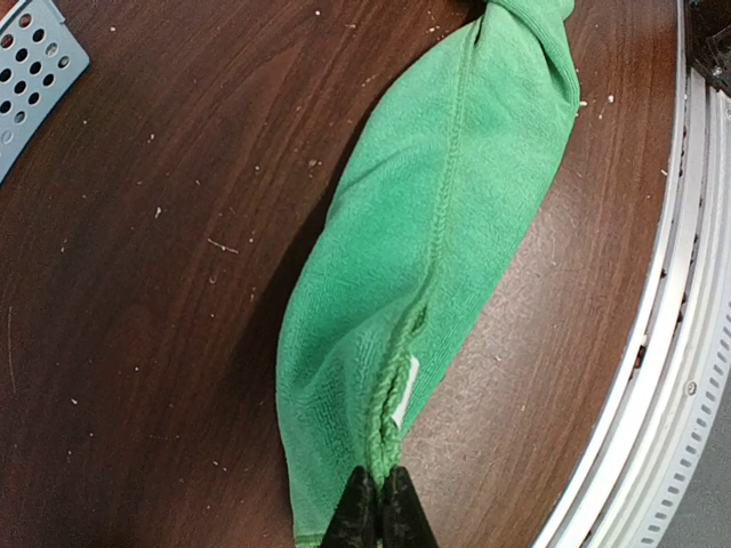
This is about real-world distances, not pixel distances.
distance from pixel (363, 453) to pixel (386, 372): 2.5 centimetres
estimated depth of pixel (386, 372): 10.8 centimetres
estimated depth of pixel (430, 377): 18.2 centimetres
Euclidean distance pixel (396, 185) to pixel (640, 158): 19.3 centimetres
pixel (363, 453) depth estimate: 9.1 centimetres
